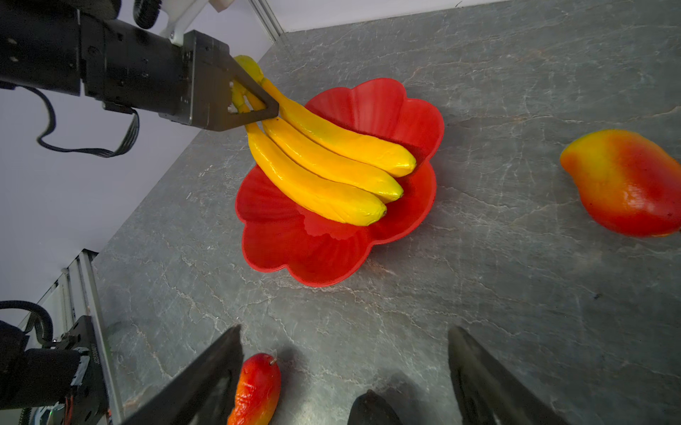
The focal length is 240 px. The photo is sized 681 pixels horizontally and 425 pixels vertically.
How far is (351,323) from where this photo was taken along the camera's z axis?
22.7 centimetres

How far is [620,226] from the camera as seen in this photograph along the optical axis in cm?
16.2

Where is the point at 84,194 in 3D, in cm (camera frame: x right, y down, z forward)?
(-55.6, -2.1, 51.5)

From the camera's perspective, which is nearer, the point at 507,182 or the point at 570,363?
the point at 570,363

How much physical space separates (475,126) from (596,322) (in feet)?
0.63

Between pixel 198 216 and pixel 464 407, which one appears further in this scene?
pixel 198 216

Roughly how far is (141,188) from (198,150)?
0.568ft

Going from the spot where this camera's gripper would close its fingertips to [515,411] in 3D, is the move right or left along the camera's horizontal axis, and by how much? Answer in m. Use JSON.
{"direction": "right", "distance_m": 0.043}

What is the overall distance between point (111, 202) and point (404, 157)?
670 millimetres

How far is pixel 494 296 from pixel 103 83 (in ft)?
1.01

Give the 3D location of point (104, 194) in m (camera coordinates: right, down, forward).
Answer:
(-0.535, -0.022, 0.536)

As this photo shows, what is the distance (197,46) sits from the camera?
169 millimetres

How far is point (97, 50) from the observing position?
0.15 m

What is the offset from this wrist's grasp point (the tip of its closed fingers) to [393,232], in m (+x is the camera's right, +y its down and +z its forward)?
(0.044, -0.029, 0.106)

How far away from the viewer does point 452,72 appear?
0.32 m

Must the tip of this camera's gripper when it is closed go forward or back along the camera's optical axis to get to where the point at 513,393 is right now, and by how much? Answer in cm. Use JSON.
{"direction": "back", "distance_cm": 3.2}

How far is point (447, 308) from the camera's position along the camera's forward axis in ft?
0.65

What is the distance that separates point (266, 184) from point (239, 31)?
0.55 metres

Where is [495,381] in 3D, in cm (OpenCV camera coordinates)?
(4.3, 4.6, 6.6)

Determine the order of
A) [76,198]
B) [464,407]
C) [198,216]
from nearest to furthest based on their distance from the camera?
[464,407] < [198,216] < [76,198]

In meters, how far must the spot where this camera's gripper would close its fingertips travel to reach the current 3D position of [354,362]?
0.14

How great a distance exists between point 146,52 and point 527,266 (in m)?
0.32

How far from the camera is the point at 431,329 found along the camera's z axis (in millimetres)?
197

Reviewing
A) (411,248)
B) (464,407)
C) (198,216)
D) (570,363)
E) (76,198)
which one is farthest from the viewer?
(76,198)

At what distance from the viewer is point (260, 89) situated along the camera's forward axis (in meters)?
0.24

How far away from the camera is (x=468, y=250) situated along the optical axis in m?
0.21

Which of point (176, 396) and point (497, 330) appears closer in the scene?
point (176, 396)
